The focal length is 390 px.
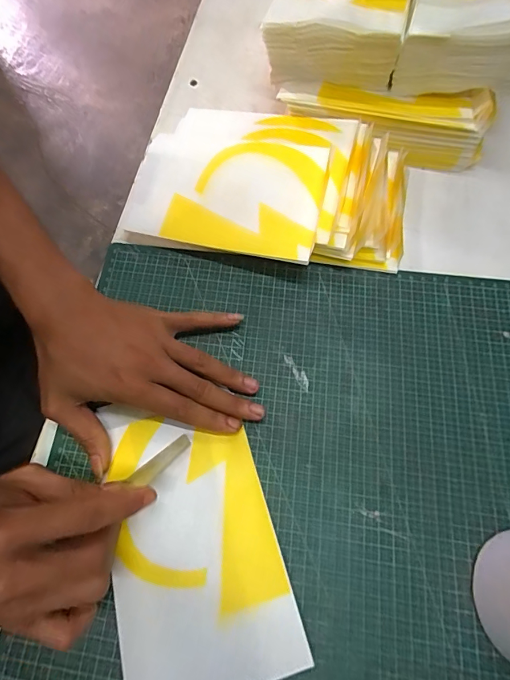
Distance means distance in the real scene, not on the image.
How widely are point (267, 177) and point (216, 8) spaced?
13.51 inches

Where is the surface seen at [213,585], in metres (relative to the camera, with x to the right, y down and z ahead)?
(-0.030, 0.160, 0.272)

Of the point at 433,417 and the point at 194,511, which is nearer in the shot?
the point at 194,511

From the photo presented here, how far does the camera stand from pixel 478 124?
0.350 metres

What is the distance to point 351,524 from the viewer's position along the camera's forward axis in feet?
0.979

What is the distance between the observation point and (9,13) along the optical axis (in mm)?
1518

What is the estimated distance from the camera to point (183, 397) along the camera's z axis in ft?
0.988

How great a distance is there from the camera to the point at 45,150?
1.303 metres

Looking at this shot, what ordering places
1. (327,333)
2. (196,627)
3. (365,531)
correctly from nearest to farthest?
(196,627) → (365,531) → (327,333)

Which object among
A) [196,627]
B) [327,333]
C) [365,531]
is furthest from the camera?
[327,333]

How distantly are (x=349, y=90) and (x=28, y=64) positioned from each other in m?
1.678

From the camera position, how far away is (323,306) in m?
0.349

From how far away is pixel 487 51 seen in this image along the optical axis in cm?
31.5

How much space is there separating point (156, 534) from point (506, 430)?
0.272 meters

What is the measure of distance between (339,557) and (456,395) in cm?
15.2

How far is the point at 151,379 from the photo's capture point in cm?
29.3

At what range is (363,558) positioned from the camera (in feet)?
0.961

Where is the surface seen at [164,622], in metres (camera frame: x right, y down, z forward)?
(-0.060, 0.178, 0.262)

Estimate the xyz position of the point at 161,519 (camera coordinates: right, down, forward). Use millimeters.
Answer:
(-69, 126, 288)

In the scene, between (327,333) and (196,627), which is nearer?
(196,627)

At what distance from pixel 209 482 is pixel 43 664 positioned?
0.505 ft

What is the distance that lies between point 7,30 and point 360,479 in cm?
218.6

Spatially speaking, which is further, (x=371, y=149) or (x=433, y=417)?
(x=371, y=149)
